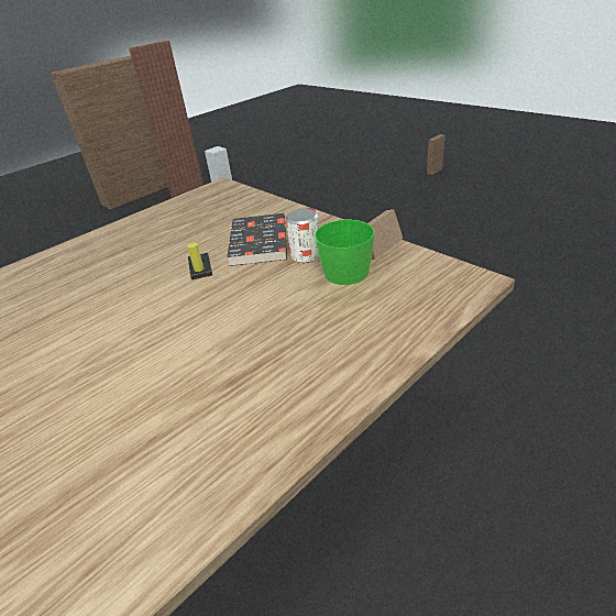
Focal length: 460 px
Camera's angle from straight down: 53°
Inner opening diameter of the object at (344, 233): 124 millimetres
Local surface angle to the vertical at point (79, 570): 90°
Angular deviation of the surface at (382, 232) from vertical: 21°
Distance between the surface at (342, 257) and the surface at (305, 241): 140 millimetres
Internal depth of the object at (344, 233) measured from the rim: 98 millimetres
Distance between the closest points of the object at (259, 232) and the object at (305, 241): 9 millimetres
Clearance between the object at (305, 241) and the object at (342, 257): 27 millimetres
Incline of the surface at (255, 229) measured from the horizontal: 0°
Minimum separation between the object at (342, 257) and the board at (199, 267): 262 millimetres
